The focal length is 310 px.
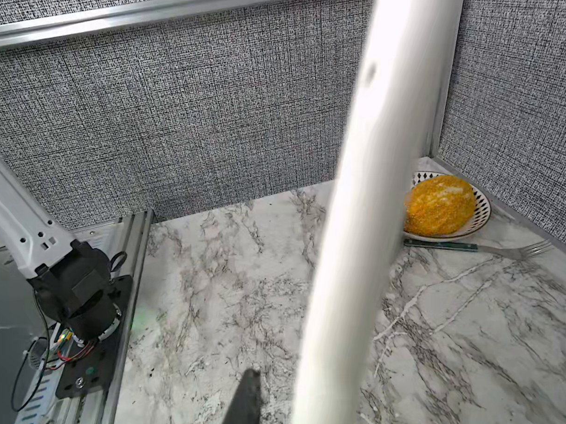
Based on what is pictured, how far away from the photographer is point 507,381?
373 millimetres

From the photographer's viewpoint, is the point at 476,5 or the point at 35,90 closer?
the point at 35,90

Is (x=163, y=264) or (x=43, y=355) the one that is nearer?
(x=43, y=355)

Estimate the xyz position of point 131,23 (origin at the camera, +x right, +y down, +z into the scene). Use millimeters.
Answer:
(-273, -316, 554)

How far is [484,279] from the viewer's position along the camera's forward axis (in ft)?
1.61

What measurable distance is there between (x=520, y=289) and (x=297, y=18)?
0.60 meters

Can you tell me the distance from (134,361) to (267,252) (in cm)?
27.1

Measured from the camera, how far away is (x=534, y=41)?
54.6cm

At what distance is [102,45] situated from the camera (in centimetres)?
57.9

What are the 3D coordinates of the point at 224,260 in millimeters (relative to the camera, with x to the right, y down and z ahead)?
(-114, 85, 596)

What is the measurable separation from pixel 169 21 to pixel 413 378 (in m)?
0.68

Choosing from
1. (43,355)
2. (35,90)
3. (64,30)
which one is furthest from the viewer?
(35,90)

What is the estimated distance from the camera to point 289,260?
0.58 meters

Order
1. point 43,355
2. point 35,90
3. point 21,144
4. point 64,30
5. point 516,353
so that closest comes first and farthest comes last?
point 516,353 < point 43,355 < point 64,30 < point 35,90 < point 21,144

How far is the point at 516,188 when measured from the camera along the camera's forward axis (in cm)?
63.7

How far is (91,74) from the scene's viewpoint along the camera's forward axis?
597 mm

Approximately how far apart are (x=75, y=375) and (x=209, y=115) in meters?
0.50

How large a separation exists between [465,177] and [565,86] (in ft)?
0.88

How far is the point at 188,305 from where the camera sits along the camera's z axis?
1.704ft

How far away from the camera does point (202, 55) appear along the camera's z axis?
2.050 ft

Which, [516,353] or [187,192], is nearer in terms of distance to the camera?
[516,353]

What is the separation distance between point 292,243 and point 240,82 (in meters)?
0.34

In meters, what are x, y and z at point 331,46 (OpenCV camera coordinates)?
(0.104, -0.336, 0.673)
